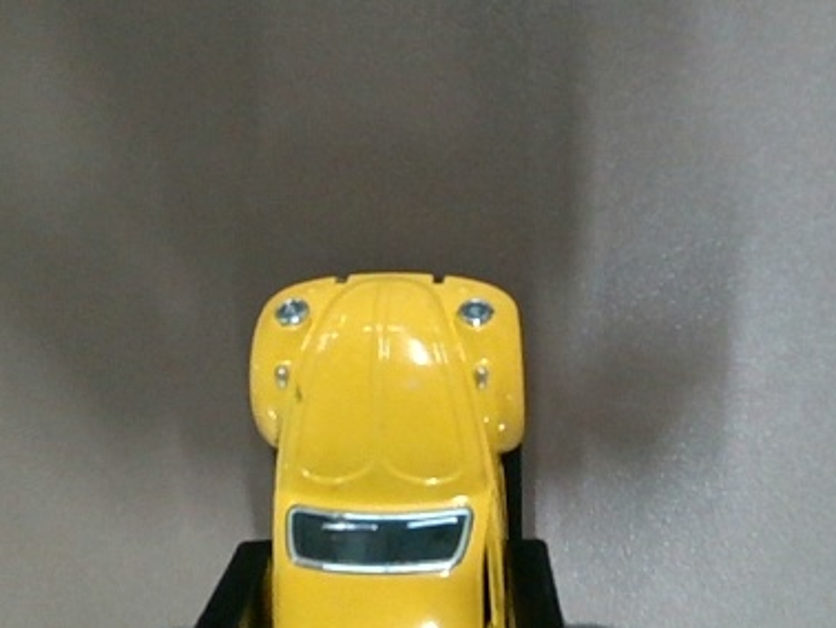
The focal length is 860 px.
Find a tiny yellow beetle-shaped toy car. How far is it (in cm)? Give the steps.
Pixel: (388, 531)
Edges: (275, 535), (505, 535)
Apparent size = 505 − 275 = 230 px
True size ≈ 3.6 cm
Distance from the camera = focal length × true size / apparent size = 860 × 3.6 / 230 = 13.5 cm
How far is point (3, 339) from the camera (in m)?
0.169
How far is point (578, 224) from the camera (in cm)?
15.3
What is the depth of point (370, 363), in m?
0.135
